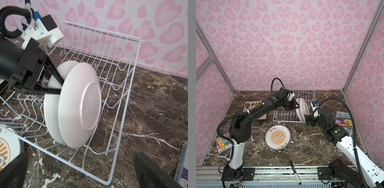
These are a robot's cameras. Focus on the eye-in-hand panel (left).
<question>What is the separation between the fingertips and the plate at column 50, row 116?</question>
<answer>12.8 cm.</answer>
